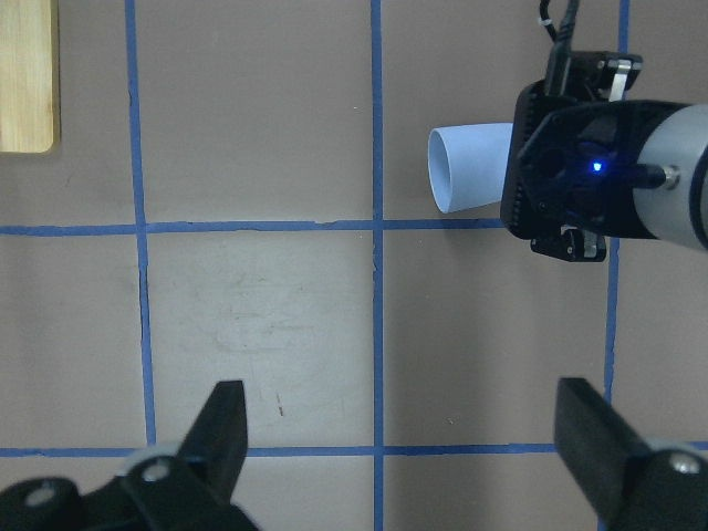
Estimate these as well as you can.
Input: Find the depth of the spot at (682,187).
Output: 222 millimetres
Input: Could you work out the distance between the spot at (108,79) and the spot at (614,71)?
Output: 448 millimetres
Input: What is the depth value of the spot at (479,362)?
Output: 533 millimetres
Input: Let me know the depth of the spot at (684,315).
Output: 529 millimetres
